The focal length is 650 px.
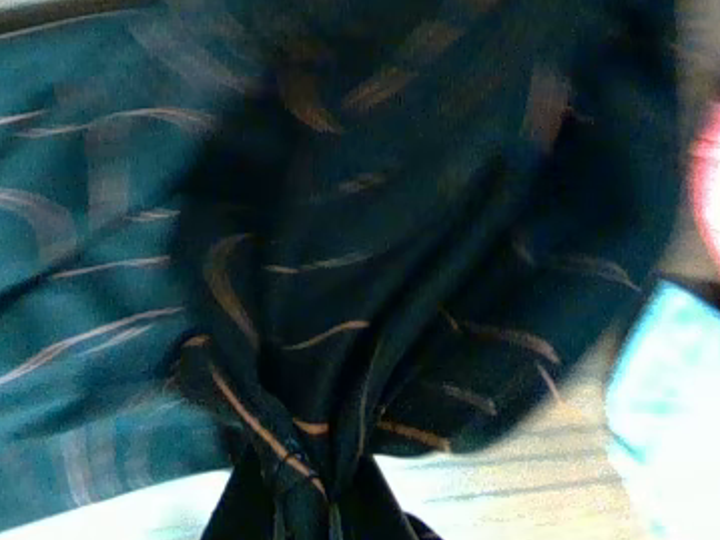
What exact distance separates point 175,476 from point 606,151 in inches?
6.60

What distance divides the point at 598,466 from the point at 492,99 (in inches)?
6.06

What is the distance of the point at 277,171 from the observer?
167 mm

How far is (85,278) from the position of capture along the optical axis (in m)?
0.177

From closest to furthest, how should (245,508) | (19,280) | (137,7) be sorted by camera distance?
(245,508) < (137,7) < (19,280)

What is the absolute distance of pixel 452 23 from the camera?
159mm

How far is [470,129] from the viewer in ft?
0.548

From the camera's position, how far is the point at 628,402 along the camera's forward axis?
225 millimetres

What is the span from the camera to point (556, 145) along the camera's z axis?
17.8 cm

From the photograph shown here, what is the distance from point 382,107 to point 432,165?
0.020 metres

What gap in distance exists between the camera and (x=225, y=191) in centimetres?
17.0

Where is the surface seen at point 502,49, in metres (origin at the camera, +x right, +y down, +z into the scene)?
(0.035, -0.055, 0.163)

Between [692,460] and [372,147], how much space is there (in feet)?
0.497

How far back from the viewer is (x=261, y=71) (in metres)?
0.161

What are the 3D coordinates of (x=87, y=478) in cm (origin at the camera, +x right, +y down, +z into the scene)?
(-9.0, 6.9, 21.0)

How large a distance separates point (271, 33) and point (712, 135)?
0.126 metres

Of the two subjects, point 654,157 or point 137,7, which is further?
point 654,157

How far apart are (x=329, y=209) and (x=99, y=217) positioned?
0.205ft

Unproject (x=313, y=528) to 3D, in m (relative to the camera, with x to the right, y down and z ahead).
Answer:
(-0.005, 0.027, 0.068)

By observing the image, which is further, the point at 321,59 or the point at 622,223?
the point at 622,223

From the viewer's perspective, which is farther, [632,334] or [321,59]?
[632,334]

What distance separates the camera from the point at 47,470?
0.206 metres

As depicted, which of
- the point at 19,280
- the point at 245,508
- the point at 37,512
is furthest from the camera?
the point at 37,512
